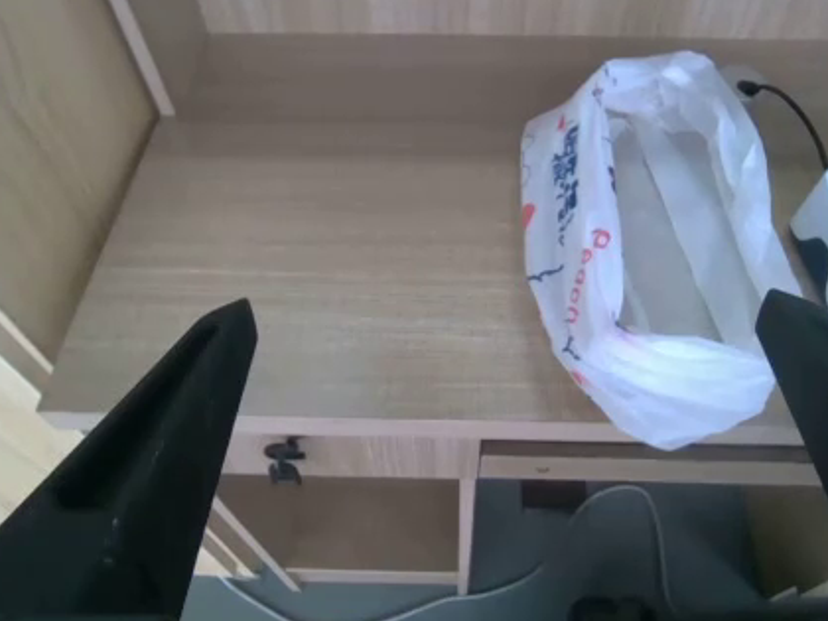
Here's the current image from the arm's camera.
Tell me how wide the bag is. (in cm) 18.3
